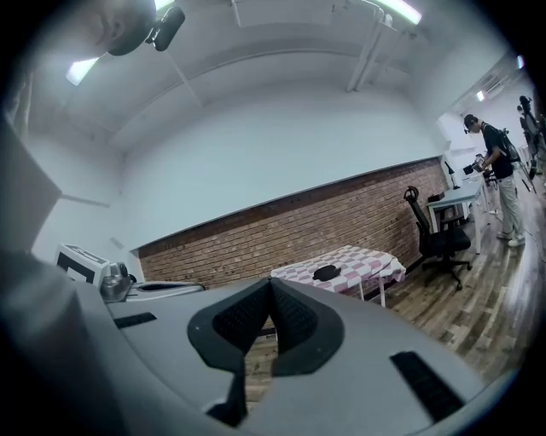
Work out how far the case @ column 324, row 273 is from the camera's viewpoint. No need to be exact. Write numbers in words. Seventy-five centimetres
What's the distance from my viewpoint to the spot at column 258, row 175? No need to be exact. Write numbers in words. One hundred twenty-one centimetres
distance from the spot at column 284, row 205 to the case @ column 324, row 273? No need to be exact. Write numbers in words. Seventy-six centimetres
